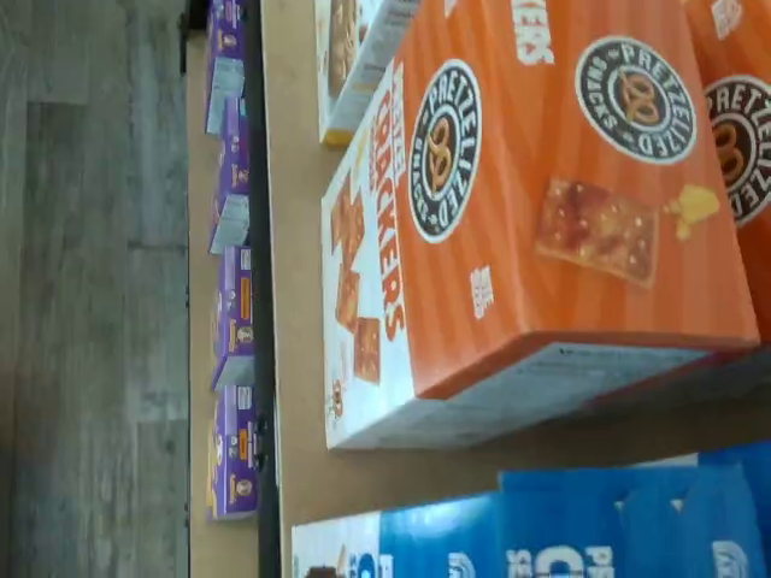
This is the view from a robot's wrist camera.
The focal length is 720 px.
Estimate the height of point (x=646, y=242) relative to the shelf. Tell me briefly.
Point (x=646, y=242) is 21 cm above the shelf.
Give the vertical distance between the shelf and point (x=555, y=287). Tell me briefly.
Relative to the shelf, the height of point (x=555, y=287) is 21 cm.
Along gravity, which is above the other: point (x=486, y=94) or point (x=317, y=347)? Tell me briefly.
The one that's higher is point (x=486, y=94).
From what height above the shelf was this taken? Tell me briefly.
The camera is 36 cm above the shelf.
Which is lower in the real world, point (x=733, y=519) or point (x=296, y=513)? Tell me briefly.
The one that's lower is point (x=296, y=513).
